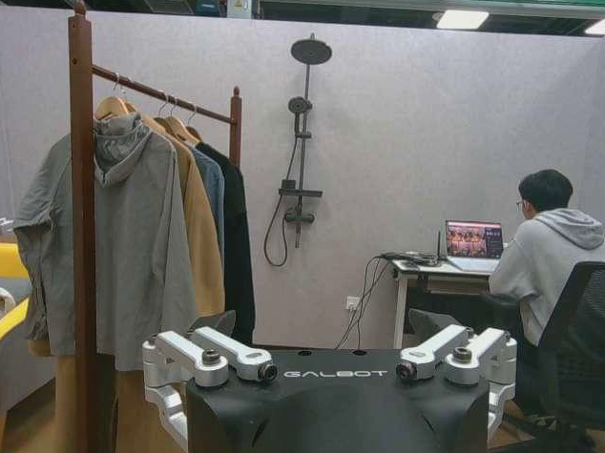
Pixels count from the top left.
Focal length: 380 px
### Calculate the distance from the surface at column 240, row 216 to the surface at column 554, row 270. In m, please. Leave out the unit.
1.24

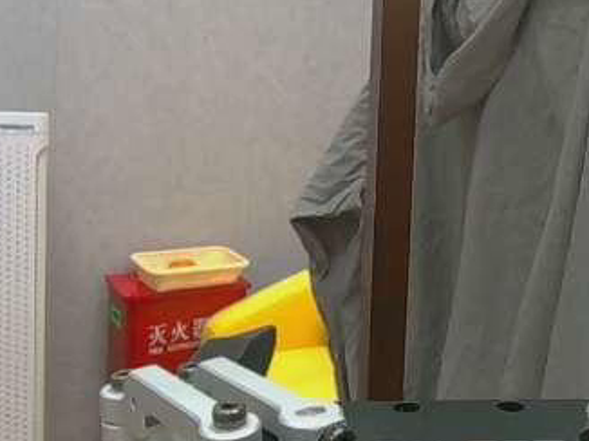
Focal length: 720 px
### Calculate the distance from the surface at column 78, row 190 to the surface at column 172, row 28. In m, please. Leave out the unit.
0.52

